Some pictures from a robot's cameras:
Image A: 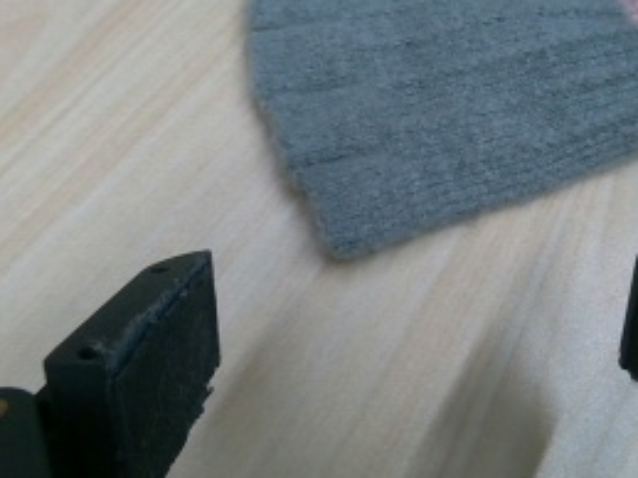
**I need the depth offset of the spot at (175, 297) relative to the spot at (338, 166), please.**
-50 mm

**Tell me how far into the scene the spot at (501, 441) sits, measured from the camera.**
109 mm

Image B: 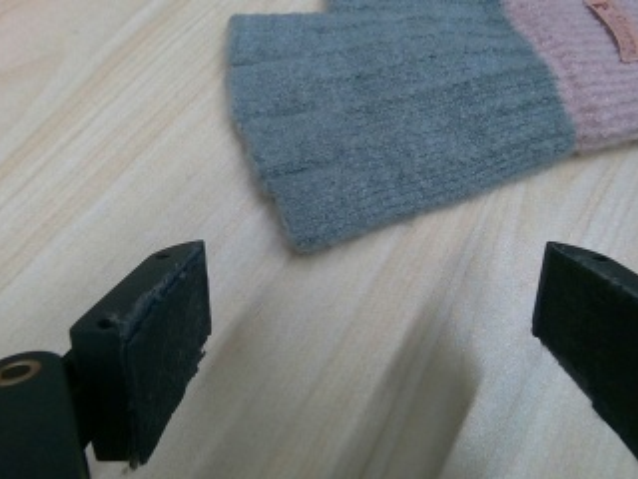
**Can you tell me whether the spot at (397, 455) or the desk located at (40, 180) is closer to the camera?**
the spot at (397, 455)

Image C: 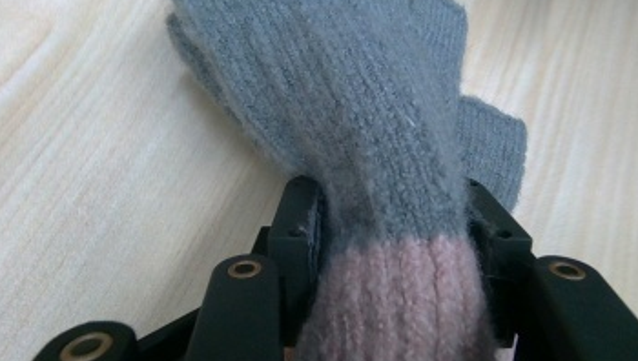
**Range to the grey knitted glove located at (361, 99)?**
81 mm

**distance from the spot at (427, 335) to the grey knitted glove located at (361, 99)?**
47 mm

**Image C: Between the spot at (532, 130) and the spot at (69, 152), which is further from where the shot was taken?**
the spot at (532, 130)

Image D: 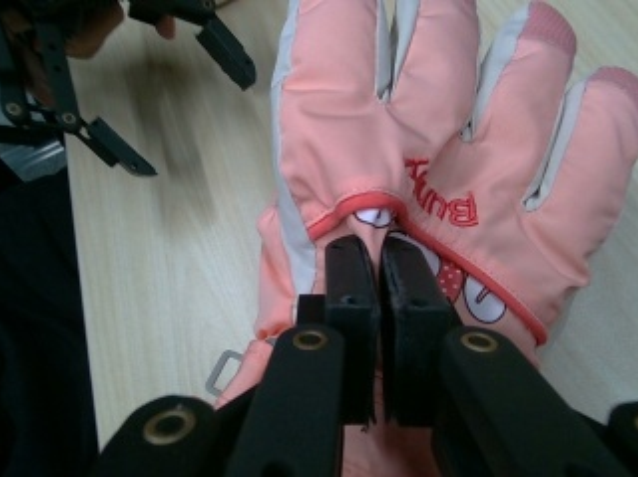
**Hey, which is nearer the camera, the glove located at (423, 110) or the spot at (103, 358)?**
the glove located at (423, 110)

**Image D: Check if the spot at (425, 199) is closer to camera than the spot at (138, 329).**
yes

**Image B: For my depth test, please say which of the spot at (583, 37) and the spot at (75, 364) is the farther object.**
the spot at (583, 37)

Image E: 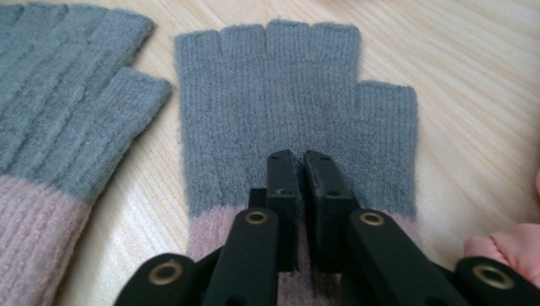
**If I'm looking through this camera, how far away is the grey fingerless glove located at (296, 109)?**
113 mm

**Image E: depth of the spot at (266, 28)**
144 mm

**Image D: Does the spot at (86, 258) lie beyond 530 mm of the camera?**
no

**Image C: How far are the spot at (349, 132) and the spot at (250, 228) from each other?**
56 mm

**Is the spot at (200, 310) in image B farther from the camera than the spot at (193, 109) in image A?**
no

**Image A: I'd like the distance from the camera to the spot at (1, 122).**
143 mm

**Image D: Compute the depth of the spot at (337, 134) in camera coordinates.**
95 mm

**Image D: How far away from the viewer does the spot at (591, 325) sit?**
181 mm

